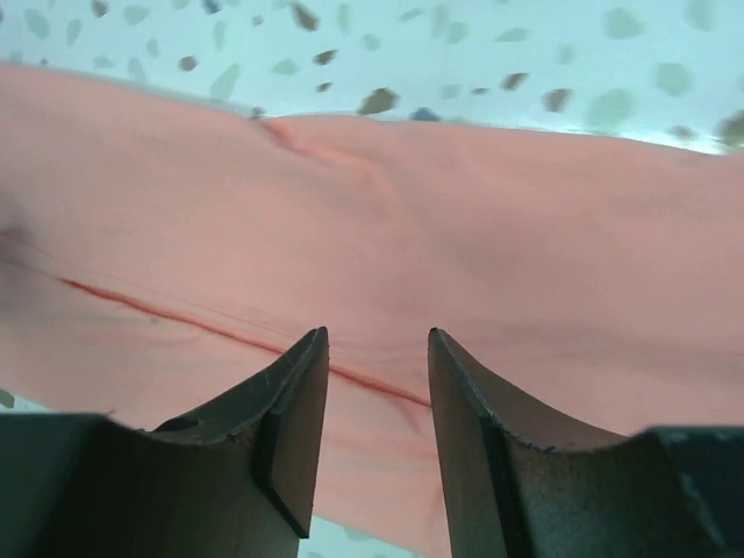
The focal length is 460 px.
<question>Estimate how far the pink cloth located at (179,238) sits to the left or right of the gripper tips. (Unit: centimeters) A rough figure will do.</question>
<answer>Laterally, the pink cloth located at (179,238) lies away from the gripper tips by 12 cm left.</answer>
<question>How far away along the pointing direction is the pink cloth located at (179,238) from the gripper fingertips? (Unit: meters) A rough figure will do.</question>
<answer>To be level with the pink cloth located at (179,238), the gripper must still advance 0.11 m.</answer>
